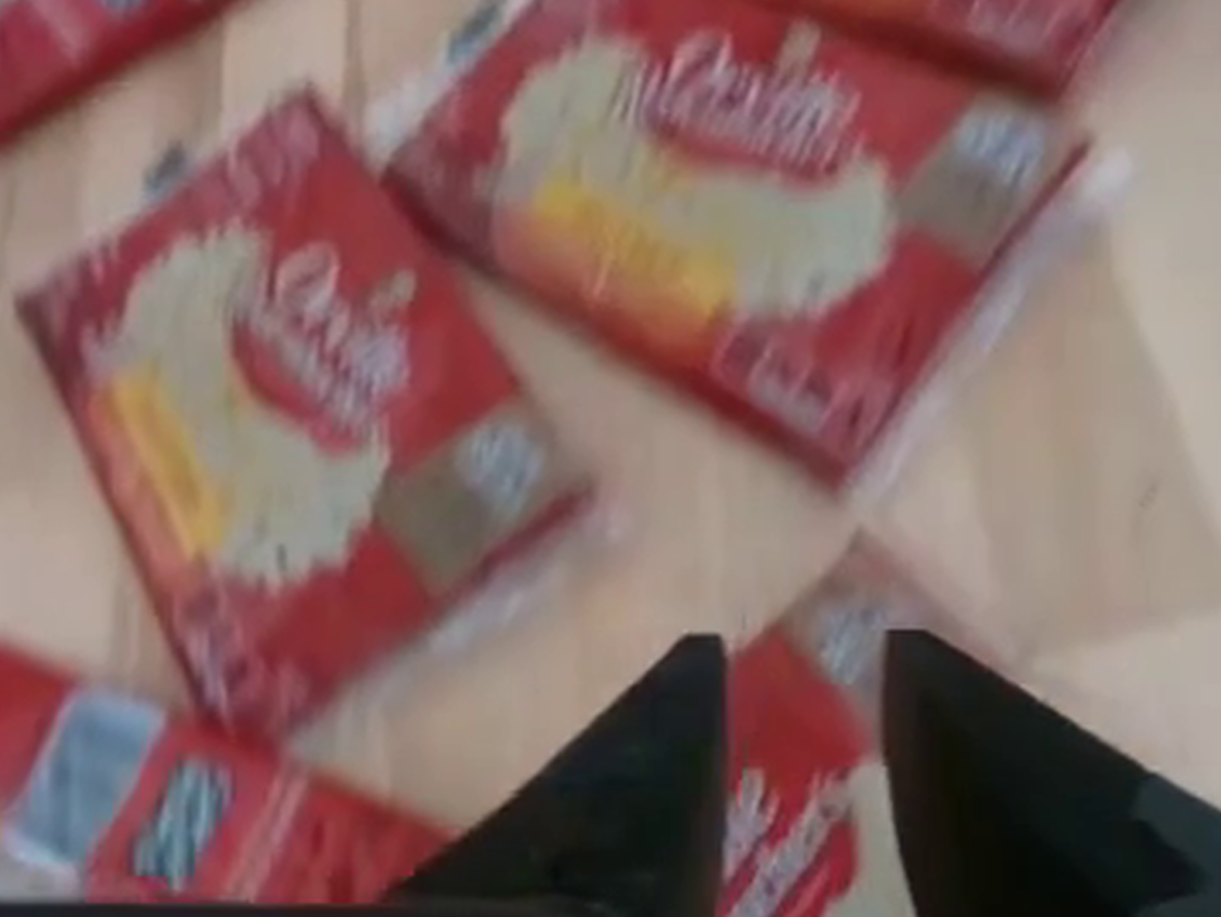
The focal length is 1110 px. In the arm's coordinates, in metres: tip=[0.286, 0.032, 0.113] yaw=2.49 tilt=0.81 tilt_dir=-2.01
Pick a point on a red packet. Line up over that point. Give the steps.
Red packet: at (798, 857)
Where the gripper would land: (870, 818)
Error right in the picture: about -0.014 m
Error up in the picture: about -0.007 m
Picture right, in the arm's axes = (cos(yaw), sin(yaw)) = (cos(2.49), sin(2.49)) = (-0.795, 0.606)
Picture up, in the arm's axes = (-sin(yaw), cos(yaw)) = (-0.606, -0.795)
Move = error right * picture right + error up * picture up = -0.014 * (-0.795, 0.606) + (-0.007) * (-0.606, -0.795) = (0.015, -0.003) m
Target = tip + move = (0.286, 0.032) + (0.015, -0.003) = (0.301, 0.029) m
Distance to move = sqrt(0.015^2 + (-0.003)^2) = 0.015 m
Already lined up (within 0.02 m)? 0.015 < 0.02, so yes
